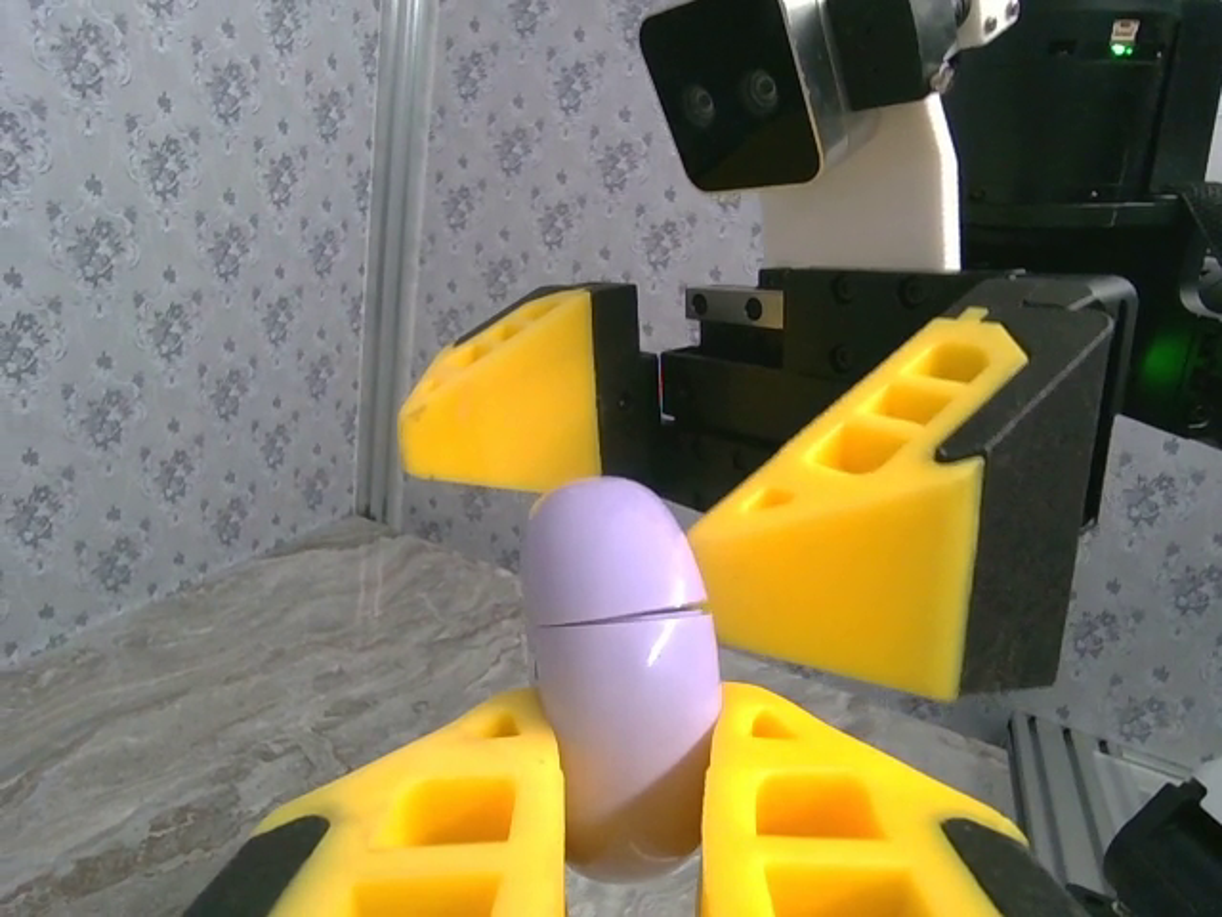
Input: Please tell me how long the lavender oval charging case seen at (621, 652) is.
Output: 4.4cm.
Input: Set the gripper width for the lavender oval charging case seen at (621, 652): how wide is it?
Output: 2.0cm.
Input: How far back from the lens is the lavender oval charging case seen at (621, 652)?
Output: 7.7cm.
